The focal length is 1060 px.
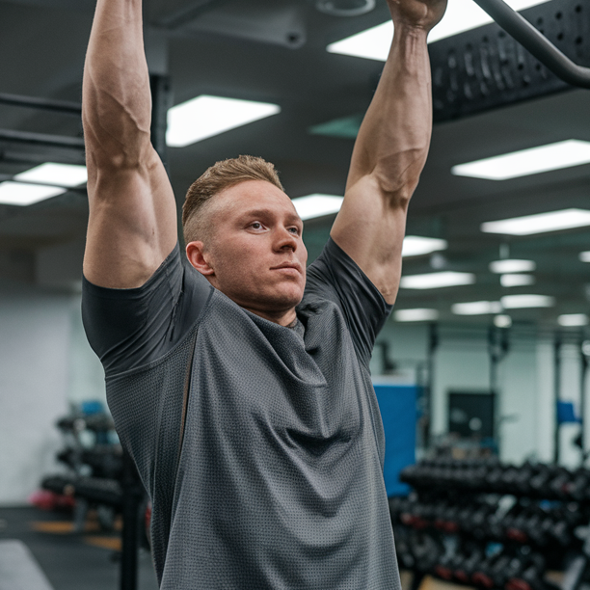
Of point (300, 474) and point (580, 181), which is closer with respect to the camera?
point (300, 474)

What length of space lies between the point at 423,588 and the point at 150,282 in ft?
20.5

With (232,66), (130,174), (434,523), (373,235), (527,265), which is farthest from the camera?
(527,265)

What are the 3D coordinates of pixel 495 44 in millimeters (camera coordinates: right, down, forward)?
(444, -555, 2365)

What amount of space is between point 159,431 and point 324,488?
225 millimetres

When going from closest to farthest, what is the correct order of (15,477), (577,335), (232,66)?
1. (232,66)
2. (577,335)
3. (15,477)

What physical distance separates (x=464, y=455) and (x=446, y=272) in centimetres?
273

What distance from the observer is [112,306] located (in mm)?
1341

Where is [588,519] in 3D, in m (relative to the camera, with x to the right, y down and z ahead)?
(1.62, 1.24, 5.87)

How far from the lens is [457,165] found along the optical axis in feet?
23.8

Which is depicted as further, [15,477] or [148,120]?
[15,477]

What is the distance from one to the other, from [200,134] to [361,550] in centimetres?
541

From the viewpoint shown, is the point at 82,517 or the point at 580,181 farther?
the point at 82,517

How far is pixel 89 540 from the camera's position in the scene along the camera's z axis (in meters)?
9.69

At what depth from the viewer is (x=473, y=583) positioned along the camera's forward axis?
6202 mm

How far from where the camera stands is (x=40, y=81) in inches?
207

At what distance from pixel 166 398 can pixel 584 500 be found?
491 centimetres

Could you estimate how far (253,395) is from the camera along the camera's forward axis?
1375mm

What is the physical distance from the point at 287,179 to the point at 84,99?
667 centimetres

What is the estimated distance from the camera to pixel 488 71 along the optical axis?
237 centimetres

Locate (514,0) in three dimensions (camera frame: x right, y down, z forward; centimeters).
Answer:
(90, -121, 438)

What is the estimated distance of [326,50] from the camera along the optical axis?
5091 millimetres

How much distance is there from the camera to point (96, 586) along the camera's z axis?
23.5 ft
